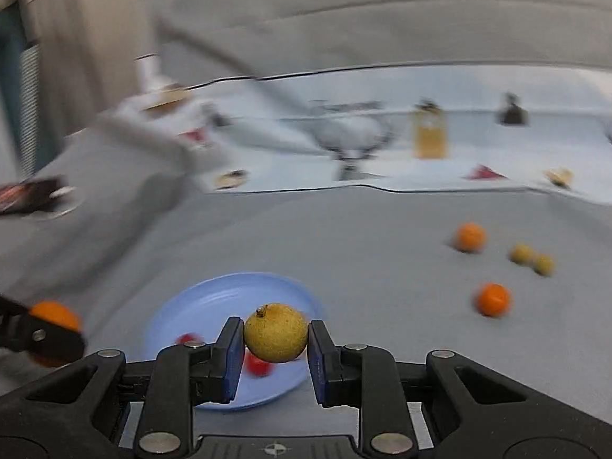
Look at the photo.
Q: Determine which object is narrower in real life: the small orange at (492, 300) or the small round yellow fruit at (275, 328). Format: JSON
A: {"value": "small round yellow fruit"}
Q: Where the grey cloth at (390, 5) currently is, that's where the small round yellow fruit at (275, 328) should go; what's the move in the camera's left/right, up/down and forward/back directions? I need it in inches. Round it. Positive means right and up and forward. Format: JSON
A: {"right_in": 8, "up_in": 18, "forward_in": 19}
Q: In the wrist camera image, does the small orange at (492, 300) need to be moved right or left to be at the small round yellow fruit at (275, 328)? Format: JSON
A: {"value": "left"}
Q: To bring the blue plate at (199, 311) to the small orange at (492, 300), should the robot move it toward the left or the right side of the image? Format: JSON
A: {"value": "right"}
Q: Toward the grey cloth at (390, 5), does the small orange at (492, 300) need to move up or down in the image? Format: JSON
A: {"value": "up"}
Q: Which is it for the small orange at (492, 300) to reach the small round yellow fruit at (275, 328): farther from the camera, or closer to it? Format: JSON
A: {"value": "closer"}
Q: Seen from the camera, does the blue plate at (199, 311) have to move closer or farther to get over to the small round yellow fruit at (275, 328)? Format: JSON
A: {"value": "closer"}
